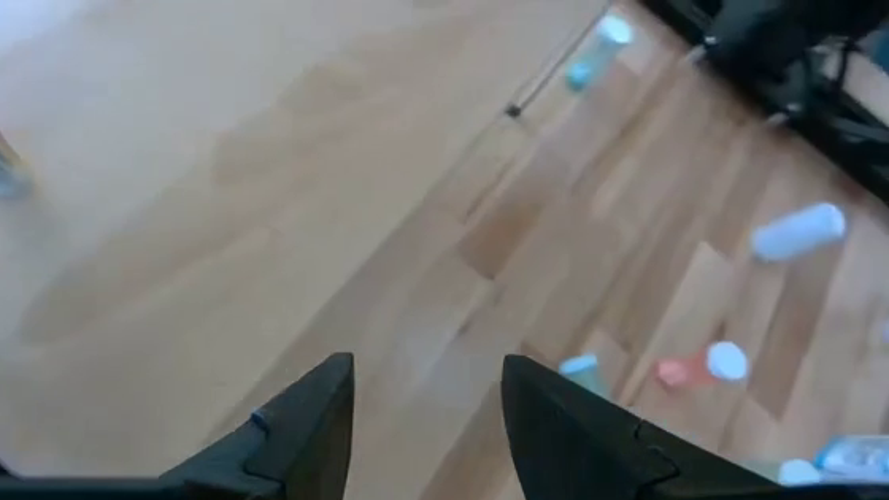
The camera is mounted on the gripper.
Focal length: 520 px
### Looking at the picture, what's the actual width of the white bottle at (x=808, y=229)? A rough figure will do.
4 cm

